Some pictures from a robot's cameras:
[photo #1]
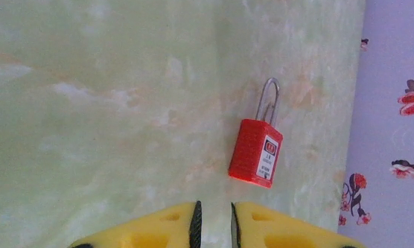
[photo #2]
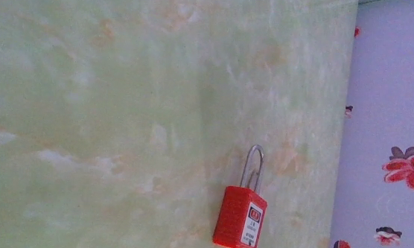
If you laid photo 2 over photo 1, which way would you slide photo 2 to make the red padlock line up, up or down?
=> up
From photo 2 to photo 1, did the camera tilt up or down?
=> down
